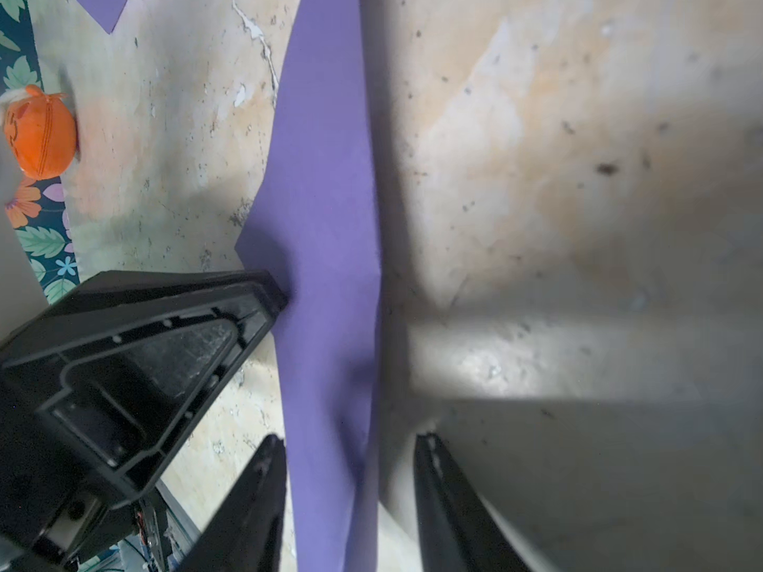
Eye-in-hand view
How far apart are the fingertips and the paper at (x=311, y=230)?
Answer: 2.5 inches
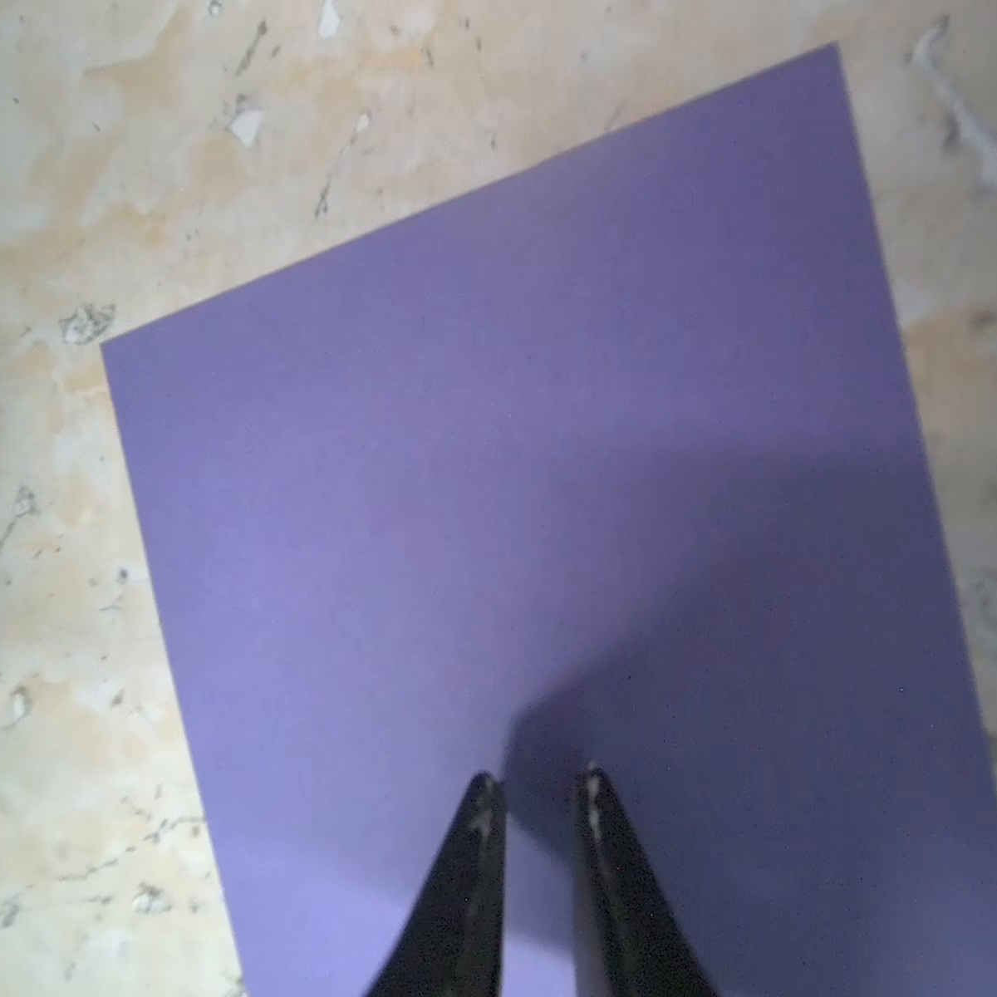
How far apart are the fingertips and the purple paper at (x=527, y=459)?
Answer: 2.2 inches
